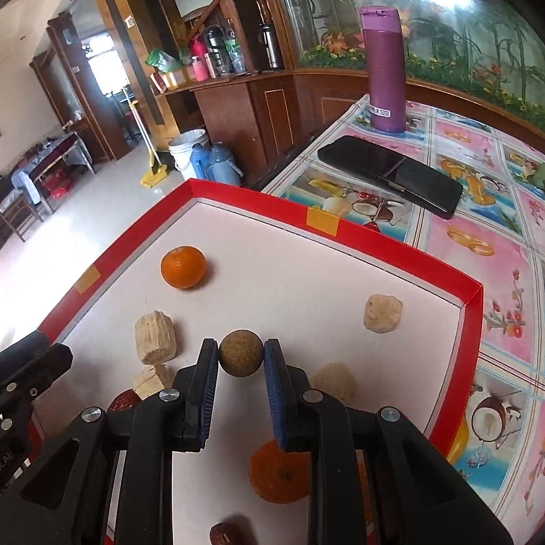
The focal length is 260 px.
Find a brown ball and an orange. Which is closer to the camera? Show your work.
Brown ball: pixel (240, 351), depth ~ 11.4 cm
Orange: pixel (182, 266), depth ~ 16.6 cm
Comparison: 11.4 < 16.6
Closer to the camera: brown ball
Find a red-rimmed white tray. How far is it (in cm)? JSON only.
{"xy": [294, 273], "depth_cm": 17.3}
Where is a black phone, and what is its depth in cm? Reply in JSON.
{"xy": [364, 159], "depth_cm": 23.8}
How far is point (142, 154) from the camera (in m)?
2.761
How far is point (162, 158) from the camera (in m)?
2.057
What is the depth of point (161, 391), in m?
0.079
